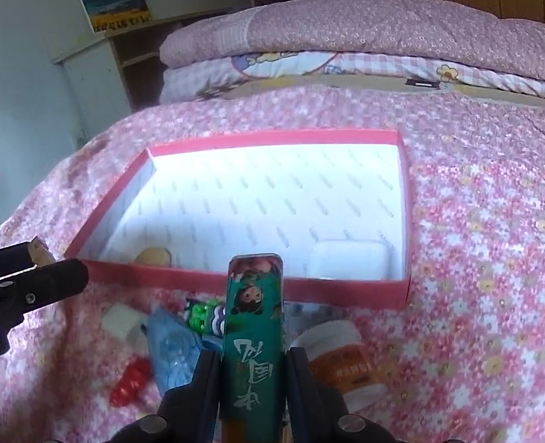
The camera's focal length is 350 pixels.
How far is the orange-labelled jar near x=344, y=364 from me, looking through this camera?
6.0 in.
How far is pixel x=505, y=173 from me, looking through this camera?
11.4 in.
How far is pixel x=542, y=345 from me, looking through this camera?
6.3 in.
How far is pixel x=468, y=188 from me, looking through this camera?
11.2 in.
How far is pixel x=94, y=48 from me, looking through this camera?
49.4 in.
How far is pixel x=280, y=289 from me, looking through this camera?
5.2 in.
